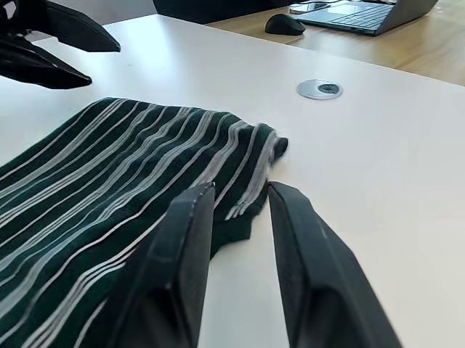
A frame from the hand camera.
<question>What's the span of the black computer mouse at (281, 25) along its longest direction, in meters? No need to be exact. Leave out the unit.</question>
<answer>0.09</answer>
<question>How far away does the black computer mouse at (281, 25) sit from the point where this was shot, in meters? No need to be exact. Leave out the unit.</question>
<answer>0.50</answer>
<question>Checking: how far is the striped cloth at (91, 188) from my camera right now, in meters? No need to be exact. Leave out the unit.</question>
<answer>0.19</answer>
